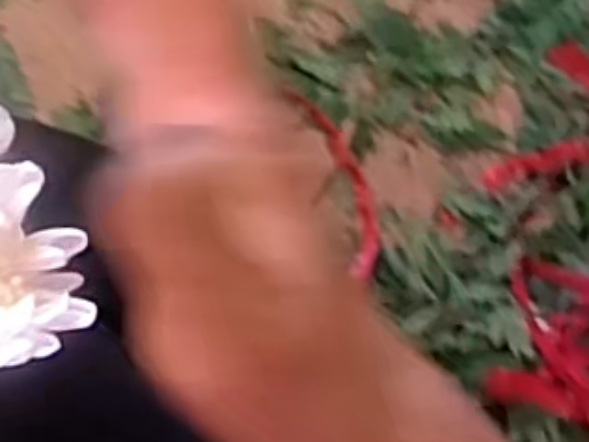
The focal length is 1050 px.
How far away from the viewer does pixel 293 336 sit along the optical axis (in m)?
0.203

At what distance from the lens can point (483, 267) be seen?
813mm

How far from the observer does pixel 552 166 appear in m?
0.828

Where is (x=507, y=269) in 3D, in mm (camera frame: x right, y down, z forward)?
(154, 36, 812)

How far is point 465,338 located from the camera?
0.809 m

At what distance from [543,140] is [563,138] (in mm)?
15

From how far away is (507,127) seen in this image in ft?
2.719

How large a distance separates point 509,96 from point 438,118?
58 mm

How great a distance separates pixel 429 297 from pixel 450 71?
0.170 metres

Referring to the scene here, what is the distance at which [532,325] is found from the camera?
0.806 meters

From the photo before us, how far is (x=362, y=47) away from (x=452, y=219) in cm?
14.6

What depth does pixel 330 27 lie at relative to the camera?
782 mm

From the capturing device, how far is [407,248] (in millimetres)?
809

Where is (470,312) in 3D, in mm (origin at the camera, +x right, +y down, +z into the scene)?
(127, 68, 811)

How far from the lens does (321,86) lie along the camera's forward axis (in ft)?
2.579

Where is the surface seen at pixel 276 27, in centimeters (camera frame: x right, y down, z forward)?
(-1.5, -14.1, 77.7)

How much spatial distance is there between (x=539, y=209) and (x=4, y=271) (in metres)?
0.660
